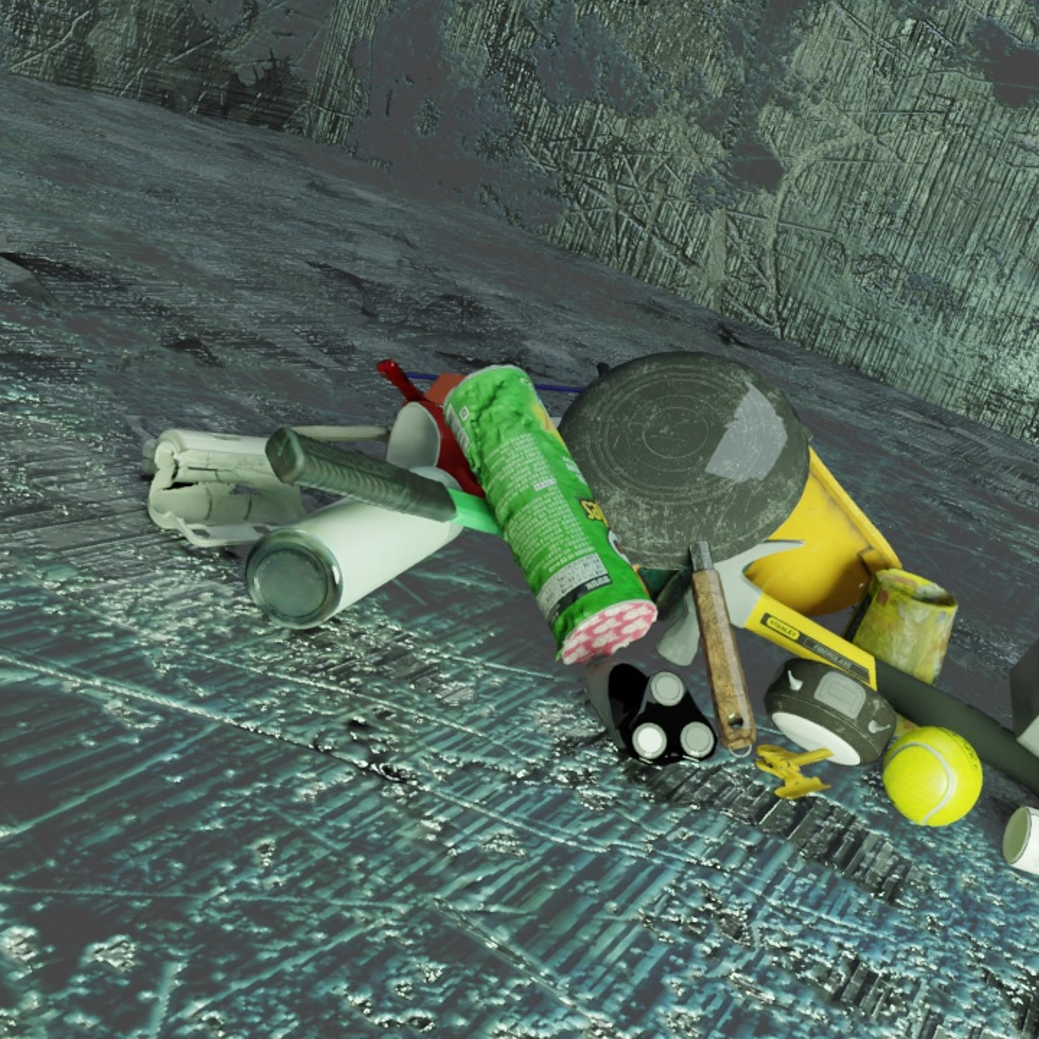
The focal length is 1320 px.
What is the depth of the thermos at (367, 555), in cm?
92.5
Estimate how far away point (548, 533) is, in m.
0.900
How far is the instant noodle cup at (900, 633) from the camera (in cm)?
104.0
